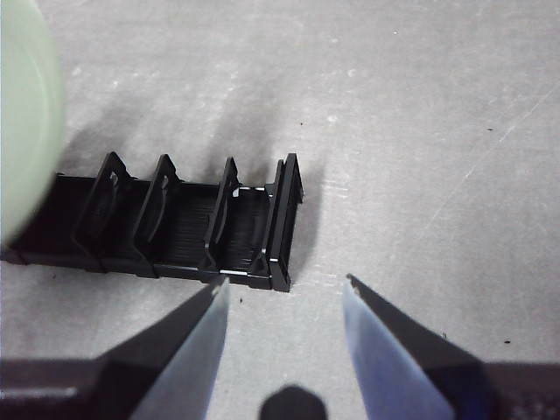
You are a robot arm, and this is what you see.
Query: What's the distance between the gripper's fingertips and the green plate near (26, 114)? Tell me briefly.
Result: That's about 9.1 inches.
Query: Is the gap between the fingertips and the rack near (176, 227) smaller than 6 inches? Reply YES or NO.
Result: NO
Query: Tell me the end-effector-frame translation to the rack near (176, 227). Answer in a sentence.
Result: Move the gripper 4.9 inches left, 4.2 inches down and 11.7 inches forward.
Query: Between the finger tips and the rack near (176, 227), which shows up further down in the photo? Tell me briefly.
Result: The finger tips are further down in the photo.
